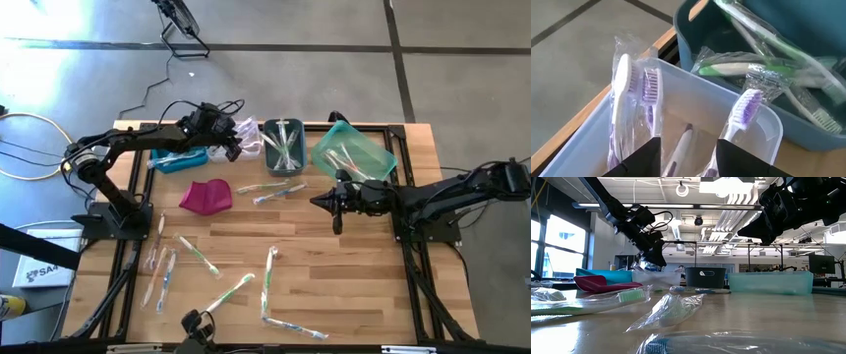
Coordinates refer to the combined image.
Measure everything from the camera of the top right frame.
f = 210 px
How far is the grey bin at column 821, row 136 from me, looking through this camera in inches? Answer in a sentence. The camera's distance to the grey bin at column 821, row 136 comes out to 6.7 inches.
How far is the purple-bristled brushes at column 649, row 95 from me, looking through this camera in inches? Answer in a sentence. The camera's distance to the purple-bristled brushes at column 649, row 95 comes out to 6.3 inches.
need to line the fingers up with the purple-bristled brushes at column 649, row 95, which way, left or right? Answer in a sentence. Compared with the jaws, the purple-bristled brushes at column 649, row 95 are off to the left.
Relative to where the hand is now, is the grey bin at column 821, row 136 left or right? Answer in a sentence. Horizontally, the grey bin at column 821, row 136 is offset from the gripper to the right.
